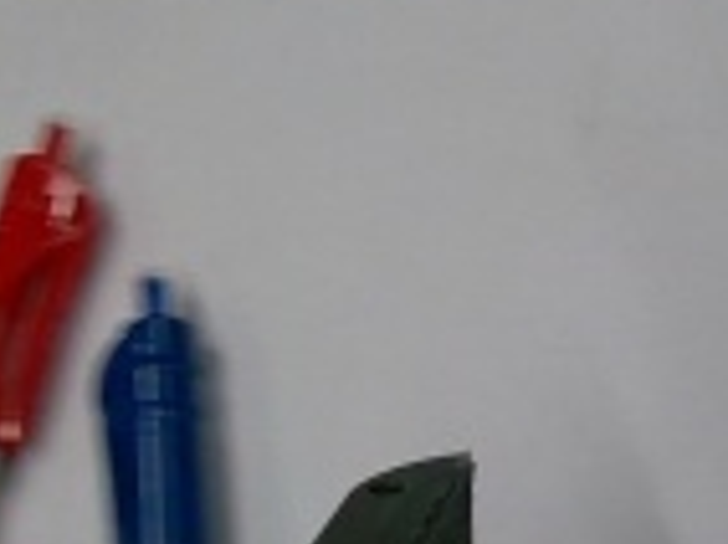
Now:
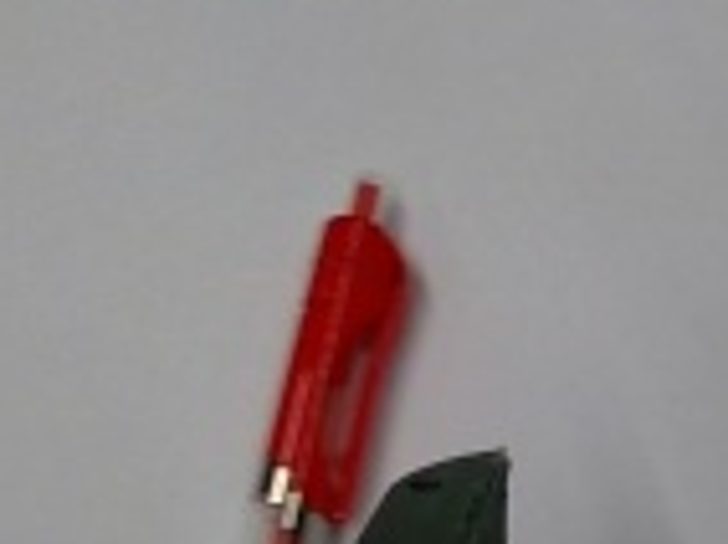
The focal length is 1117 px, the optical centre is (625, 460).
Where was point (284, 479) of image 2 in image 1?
out of view
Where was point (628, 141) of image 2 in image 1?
[320, 75]
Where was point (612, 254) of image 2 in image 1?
[296, 184]
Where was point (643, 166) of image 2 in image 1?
[333, 99]
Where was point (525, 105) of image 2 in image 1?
[226, 45]
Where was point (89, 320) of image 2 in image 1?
out of view
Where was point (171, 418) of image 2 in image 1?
out of view
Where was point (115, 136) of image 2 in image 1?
out of view
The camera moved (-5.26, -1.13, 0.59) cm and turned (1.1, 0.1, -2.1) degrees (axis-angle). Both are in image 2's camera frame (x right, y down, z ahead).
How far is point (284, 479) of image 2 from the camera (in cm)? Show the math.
In image 1: out of view, so can't triangulate
Depth ≈ 16.1 cm
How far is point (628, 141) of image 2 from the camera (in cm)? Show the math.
In image 1: (320, 75)
Lens distortion: small
With the camera's turn undone = (320, 75) rotated by (-1.1, -0.1, 2.1) degrees = (334, 88)
Shift in x = 334 − 628 = -294 px
Pixels from centre = 334 − 625 = -291 px
Depth = (focal length × move right − pixels from centre × move ahead) ÷ shift = (1117 × (-5.26) − (-291) × 0.59) ÷ (-294) = (-5875.42 − (-171.69)) ÷ (-294) = -5703.73 ÷ (-294) = 19.4 cm
